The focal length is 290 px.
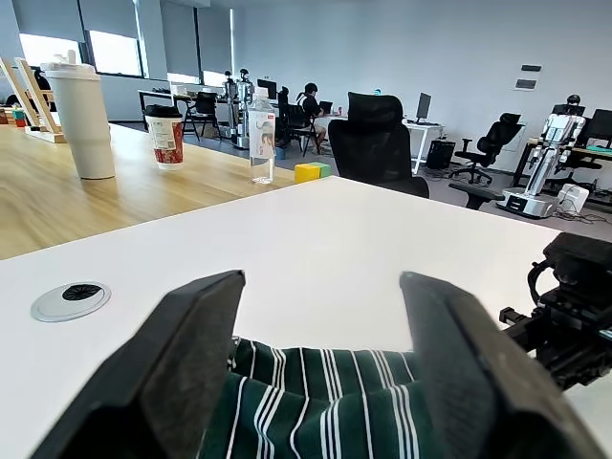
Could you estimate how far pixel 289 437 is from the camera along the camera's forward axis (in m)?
0.177

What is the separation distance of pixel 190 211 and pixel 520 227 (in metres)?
0.622

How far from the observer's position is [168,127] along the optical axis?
66.9 centimetres

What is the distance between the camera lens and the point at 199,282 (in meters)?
0.081

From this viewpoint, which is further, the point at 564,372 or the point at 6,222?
the point at 6,222

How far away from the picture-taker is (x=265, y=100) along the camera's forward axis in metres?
0.641

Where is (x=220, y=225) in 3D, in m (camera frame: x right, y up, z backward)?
(-0.138, 0.036, -0.432)

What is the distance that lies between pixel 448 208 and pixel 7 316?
69.5 cm

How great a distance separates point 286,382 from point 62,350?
169 mm

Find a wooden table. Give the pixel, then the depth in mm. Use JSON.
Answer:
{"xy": [116, 191], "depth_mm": 520}

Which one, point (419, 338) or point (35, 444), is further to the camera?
point (35, 444)

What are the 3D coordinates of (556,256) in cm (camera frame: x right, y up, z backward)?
(16.7, -0.5, -19.9)

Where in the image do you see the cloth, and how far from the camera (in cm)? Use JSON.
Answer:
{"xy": [316, 412], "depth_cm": 19.3}

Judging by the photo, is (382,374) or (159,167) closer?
(382,374)

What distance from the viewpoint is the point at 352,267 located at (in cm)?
37.0

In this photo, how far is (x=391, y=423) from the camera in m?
0.184

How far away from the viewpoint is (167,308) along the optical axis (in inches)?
2.67

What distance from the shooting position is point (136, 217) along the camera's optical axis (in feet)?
1.448
